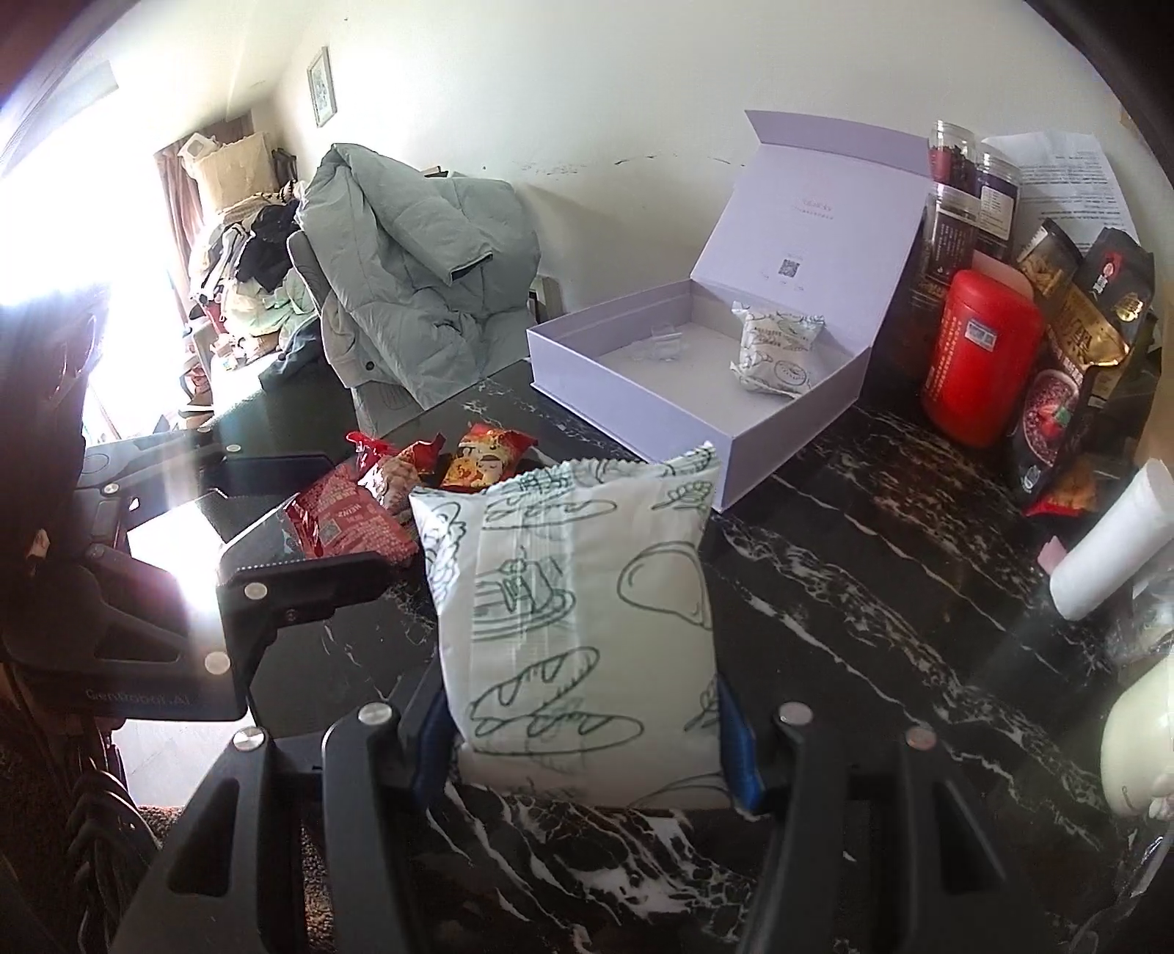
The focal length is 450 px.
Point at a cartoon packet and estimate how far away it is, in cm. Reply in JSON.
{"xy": [564, 577], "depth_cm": 9.0}
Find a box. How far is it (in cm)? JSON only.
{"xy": [817, 227], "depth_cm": 35.5}
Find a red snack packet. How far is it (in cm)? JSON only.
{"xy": [486, 459], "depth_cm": 30.6}
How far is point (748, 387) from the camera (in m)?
0.374
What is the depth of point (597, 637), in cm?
8.2
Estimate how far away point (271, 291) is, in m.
1.530
